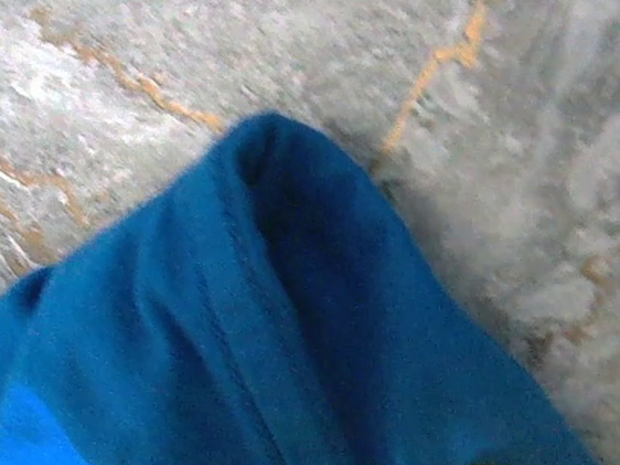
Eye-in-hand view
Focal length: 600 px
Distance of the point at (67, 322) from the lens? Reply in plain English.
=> 106 millimeters or so.
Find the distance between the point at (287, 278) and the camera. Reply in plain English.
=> I'd say 98 millimeters.
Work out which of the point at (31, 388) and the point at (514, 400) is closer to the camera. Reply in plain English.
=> It looks like the point at (514, 400) is nearer.
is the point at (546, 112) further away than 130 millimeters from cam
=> Nope
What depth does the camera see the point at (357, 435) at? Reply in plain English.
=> That's 93 millimeters.
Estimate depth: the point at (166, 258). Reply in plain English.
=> Roughly 100 millimeters from the viewpoint.
